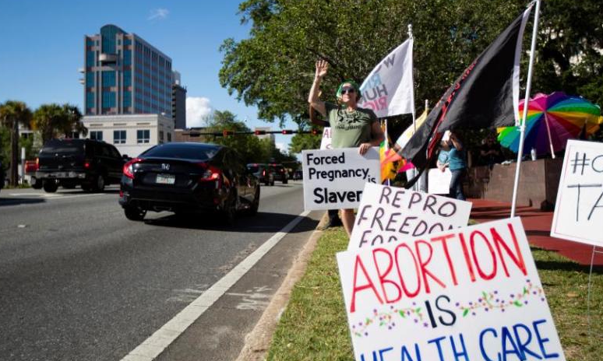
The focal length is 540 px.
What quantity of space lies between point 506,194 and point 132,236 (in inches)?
482

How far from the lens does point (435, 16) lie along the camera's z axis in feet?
73.1

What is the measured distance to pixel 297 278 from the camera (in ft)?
17.8

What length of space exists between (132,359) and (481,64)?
137 inches

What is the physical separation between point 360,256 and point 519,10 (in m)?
25.4

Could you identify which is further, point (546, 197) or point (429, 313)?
point (546, 197)

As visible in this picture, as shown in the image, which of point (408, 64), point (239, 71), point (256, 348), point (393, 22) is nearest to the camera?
point (256, 348)

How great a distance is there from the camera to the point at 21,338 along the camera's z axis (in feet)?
12.1

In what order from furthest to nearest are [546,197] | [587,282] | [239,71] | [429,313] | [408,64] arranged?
[239,71], [546,197], [408,64], [587,282], [429,313]

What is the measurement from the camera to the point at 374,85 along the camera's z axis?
8130mm

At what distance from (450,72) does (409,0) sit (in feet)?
11.7

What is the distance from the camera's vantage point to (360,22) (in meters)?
21.1

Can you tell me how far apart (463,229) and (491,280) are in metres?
0.27

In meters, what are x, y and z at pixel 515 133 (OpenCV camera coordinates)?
(5.90, -1.30, 14.96)

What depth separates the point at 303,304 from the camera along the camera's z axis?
4278 mm

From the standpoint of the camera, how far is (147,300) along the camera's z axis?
15.8 feet

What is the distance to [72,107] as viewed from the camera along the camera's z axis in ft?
189

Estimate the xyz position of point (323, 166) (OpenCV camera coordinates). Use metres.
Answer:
(0.22, -0.14, 5.40)

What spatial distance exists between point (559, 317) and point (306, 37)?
19887mm

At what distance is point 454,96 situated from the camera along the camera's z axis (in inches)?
175

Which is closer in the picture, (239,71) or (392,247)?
(392,247)

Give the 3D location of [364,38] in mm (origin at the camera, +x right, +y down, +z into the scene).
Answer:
(2472, -5600, 21315)

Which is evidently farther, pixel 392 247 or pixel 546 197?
pixel 546 197
